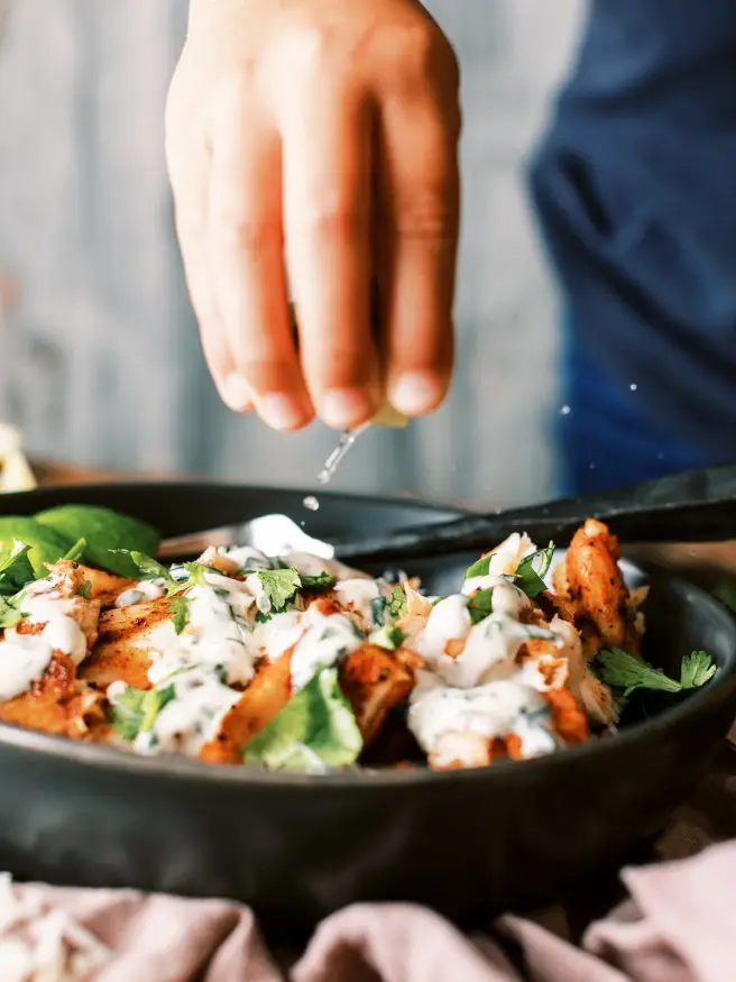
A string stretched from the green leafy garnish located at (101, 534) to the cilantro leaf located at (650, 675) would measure 158 mm.
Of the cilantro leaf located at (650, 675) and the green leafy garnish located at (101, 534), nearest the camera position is the cilantro leaf.
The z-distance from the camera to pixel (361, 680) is 347 mm.
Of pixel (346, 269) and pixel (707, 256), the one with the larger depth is pixel (707, 256).
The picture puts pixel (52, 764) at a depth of 330 mm.
